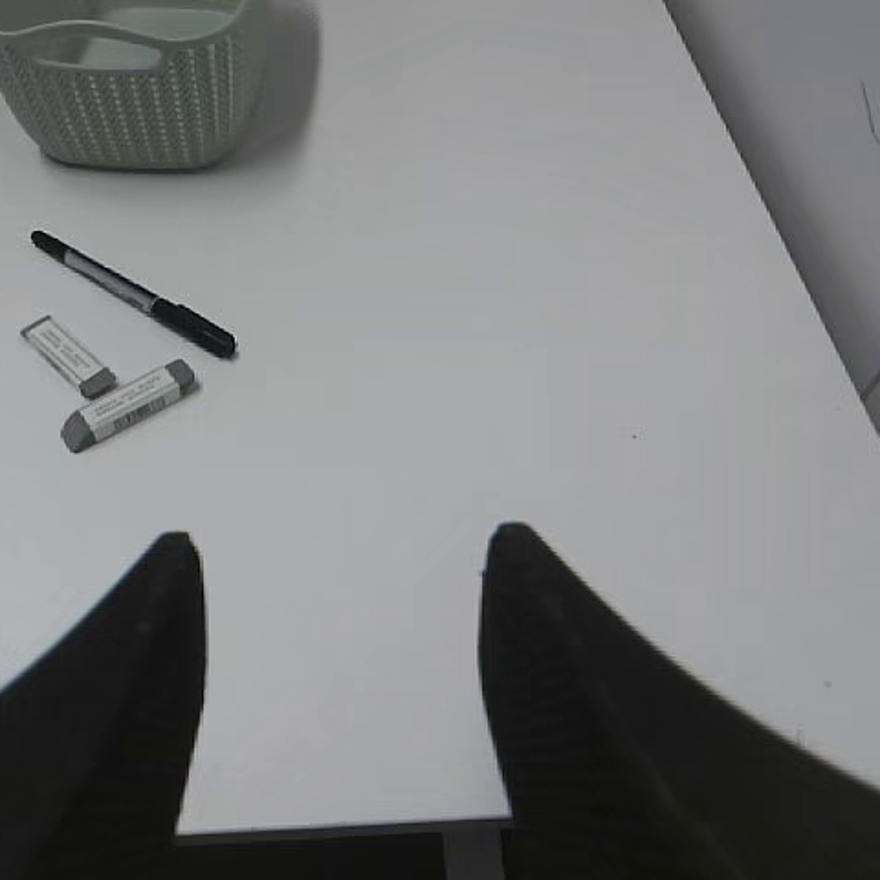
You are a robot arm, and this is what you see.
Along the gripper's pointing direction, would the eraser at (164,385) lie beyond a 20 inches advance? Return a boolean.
False
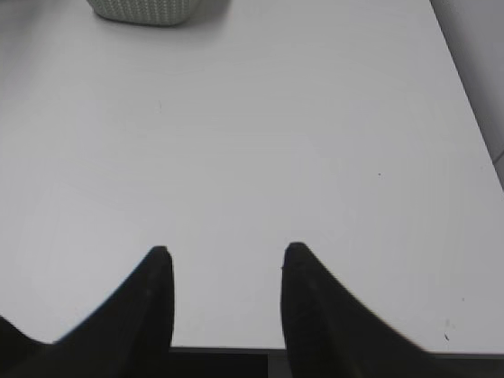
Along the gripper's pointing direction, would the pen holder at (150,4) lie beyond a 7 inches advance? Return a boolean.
True
